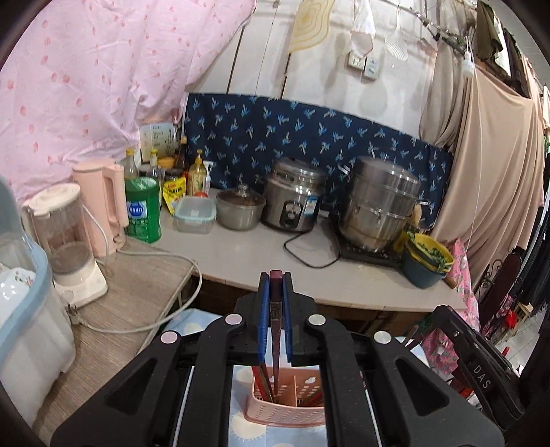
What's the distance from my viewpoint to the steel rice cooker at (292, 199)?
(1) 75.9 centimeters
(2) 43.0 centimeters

1

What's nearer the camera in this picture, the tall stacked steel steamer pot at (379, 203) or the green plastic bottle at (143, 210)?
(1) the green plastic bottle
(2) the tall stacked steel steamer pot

1

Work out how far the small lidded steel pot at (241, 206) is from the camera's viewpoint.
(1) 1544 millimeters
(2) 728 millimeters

2

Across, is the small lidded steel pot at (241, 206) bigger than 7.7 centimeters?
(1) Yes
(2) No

1

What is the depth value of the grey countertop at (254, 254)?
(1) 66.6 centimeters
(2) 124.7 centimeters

1

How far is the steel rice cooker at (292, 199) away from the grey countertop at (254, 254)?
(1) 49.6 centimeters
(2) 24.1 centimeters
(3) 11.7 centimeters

2

